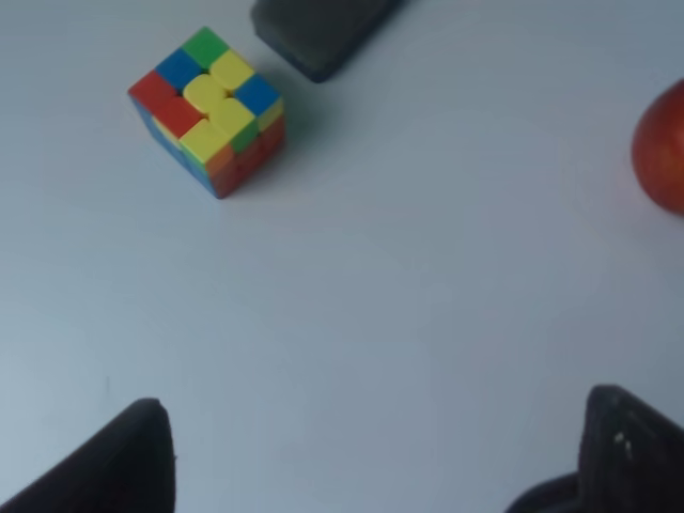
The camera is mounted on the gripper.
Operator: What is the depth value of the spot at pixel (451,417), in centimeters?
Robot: roughly 35.9 centimeters
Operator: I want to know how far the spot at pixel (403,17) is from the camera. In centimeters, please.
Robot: roughly 41.8 centimeters
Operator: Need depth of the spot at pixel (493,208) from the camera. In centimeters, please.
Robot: roughly 39.3 centimeters
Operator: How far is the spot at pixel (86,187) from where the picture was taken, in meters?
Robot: roughly 0.376 meters
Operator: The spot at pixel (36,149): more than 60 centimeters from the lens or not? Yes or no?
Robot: no
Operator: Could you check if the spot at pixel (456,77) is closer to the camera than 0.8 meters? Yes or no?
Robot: yes
